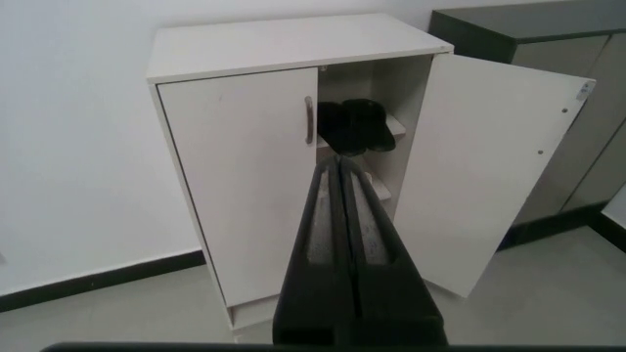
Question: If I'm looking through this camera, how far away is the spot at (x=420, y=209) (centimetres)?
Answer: 71.4 centimetres.

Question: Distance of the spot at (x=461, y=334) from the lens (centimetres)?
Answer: 87.1 centimetres.

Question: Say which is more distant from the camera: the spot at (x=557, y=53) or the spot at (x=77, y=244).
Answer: The spot at (x=77, y=244).

